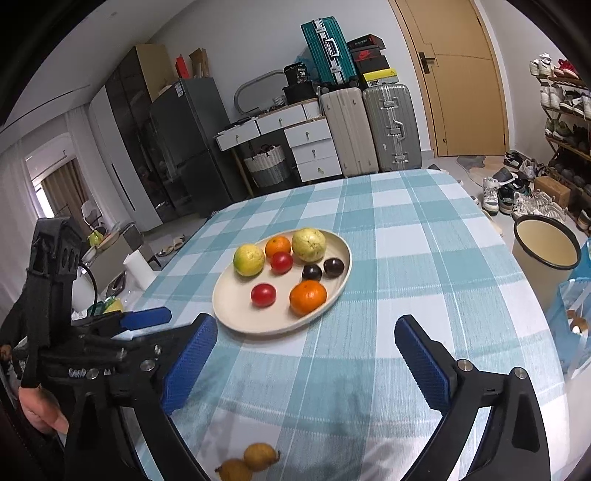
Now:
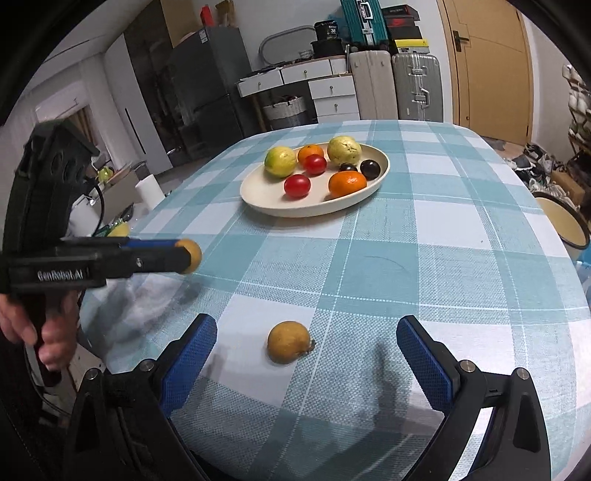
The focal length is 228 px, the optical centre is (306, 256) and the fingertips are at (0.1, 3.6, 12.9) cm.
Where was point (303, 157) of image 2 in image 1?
[270, 253]
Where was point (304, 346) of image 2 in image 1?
[271, 460]
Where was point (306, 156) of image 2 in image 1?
[273, 253]
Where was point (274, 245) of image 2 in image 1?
[247, 361]
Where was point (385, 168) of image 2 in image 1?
[348, 266]
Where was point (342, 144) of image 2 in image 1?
[304, 241]
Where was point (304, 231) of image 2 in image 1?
[272, 345]
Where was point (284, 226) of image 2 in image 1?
[254, 340]
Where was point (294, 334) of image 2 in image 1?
[261, 454]
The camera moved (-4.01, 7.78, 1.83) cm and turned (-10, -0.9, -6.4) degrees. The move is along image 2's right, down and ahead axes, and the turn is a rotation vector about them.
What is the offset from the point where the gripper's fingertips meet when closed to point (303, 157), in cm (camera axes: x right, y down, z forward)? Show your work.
In image 1: (270, 253)
Lens distortion: too large to triangulate
Estimated depth ≈ 31.6 cm
Right of the camera ≈ -0.5 cm
Down from the camera ≈ -14.7 cm
From the fingertips = (right, down, depth) - fingertips = (-0.5, -14.7, 31.6) - (0.1, 3.6, 12.9) = (-0.6, -18.3, 18.7) cm
Between the fingers? no
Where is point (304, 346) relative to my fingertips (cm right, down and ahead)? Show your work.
In image 1: (271, 460)
Lens distortion: too large to triangulate
Estimated depth ≈ 12.8 cm
Right of the camera ≈ -0.1 cm
Down from the camera ≈ 5.3 cm
From the fingertips = (right, down, depth) - fingertips = (-0.1, 5.3, 12.8) - (0.1, 3.6, 12.9) = (-0.2, 1.7, -0.1) cm
Between the fingers? maybe
